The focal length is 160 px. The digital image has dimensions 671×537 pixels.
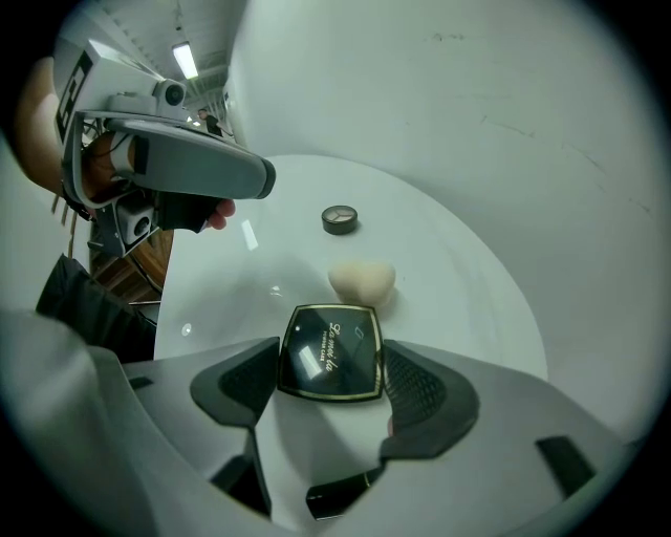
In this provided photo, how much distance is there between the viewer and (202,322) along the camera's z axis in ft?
0.46

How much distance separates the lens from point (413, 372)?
2.22 inches

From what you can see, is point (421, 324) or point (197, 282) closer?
point (421, 324)

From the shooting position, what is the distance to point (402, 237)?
202 mm

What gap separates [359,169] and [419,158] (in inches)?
6.72

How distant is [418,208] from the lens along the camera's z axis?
25.0 centimetres

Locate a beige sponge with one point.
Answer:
(362, 280)

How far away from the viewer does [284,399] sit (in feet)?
0.31

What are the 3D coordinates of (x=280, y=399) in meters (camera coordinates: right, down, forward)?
(-0.040, 0.102, 0.096)

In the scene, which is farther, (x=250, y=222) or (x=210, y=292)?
(x=250, y=222)

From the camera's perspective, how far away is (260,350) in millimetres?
71

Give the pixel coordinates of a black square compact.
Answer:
(330, 353)

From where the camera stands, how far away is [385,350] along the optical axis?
0.275 ft

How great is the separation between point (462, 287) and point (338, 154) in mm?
581

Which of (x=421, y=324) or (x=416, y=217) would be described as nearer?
(x=421, y=324)

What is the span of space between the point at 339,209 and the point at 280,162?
0.54m

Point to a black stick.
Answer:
(336,494)

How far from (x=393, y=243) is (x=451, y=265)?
0.249ft

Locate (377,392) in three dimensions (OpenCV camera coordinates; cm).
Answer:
(2.5, 7.1, 7.2)

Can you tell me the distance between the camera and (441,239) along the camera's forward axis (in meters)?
0.19
